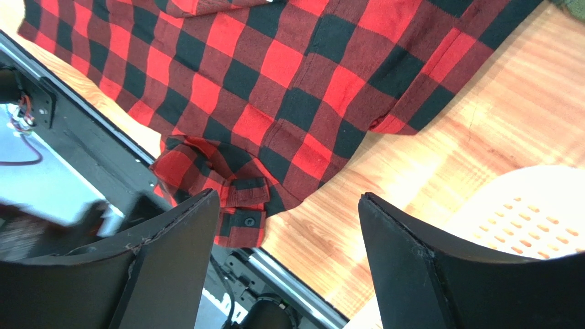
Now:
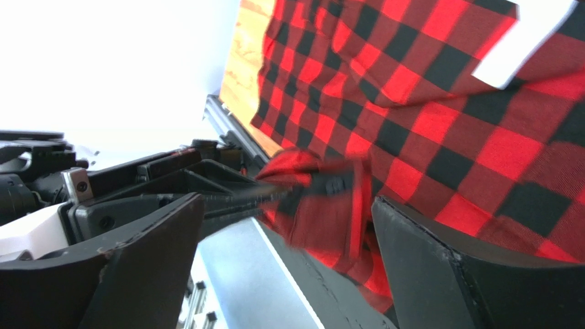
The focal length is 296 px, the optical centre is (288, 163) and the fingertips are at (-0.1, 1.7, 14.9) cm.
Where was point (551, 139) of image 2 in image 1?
[307, 51]
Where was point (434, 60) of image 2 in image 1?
out of view
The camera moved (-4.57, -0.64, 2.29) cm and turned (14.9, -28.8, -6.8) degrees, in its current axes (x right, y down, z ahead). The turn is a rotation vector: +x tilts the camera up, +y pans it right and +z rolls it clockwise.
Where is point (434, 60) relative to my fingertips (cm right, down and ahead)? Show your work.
In image 1: out of view, so can't triangulate
Depth by eye ≈ 30.7 cm
Right of the camera ≈ 15.3 cm
Down from the camera ≈ -10.9 cm
From the fingertips = (right, down, depth) - fingertips = (15.3, -10.9, 30.7) - (-0.1, 1.7, 14.9) = (15.4, -12.6, 15.8) cm
Between the fingers? no
